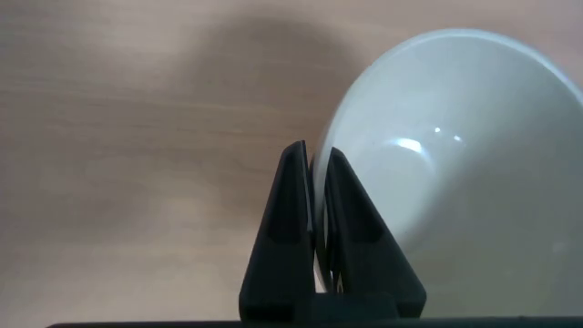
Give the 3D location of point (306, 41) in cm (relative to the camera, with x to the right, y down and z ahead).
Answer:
(1.3, -10.7, 25.0)

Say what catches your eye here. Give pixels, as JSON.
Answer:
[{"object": "large cream bowl", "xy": [455, 164]}]

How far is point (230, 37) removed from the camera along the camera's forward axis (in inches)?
9.09

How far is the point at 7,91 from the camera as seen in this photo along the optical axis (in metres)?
0.180

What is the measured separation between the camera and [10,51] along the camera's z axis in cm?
18.5

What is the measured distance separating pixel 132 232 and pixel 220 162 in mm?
71

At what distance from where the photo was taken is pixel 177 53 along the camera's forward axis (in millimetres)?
216

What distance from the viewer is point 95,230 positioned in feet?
0.586

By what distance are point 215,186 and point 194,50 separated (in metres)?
0.103

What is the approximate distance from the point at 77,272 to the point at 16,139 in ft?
0.290

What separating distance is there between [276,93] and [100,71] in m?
0.122

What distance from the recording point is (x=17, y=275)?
0.537ft

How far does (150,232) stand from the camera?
7.37 inches

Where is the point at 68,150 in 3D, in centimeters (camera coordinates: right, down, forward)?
(-13.9, -1.1, 18.3)

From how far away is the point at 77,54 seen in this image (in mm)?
196
